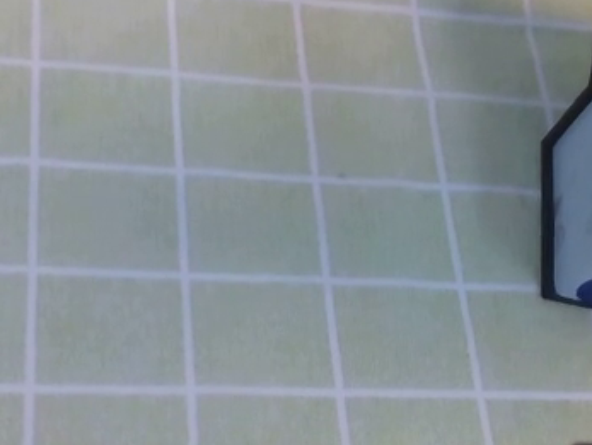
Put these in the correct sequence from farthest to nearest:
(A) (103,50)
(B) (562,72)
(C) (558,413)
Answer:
(B) (562,72)
(A) (103,50)
(C) (558,413)

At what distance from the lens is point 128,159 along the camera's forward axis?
355mm

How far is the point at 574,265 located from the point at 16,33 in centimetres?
21.2

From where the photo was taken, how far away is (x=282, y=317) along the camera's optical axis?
33.9cm

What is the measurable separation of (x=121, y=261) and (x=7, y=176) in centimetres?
4.8

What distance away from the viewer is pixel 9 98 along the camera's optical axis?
356 millimetres

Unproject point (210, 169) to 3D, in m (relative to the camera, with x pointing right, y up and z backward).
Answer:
(-0.030, 0.019, -0.361)

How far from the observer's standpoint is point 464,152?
393 mm

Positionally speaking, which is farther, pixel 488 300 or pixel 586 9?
pixel 586 9

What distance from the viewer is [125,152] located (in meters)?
0.356

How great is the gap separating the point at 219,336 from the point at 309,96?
0.106 metres

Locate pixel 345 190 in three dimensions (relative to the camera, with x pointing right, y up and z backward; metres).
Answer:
(0.018, 0.012, -0.371)

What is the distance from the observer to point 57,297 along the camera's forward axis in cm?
32.2

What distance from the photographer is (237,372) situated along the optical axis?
0.325 metres

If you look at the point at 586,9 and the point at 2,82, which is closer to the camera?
the point at 2,82

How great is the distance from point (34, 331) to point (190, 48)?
0.128 meters

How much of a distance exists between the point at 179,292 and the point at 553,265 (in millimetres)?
135

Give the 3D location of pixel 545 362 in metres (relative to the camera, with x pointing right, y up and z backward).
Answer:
(0.085, -0.048, -0.355)

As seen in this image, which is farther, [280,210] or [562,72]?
[562,72]

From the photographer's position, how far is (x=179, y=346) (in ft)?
1.064

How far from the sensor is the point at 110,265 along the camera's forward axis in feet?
1.092

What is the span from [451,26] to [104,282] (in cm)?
18.3

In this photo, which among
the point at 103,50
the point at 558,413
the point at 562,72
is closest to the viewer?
the point at 558,413
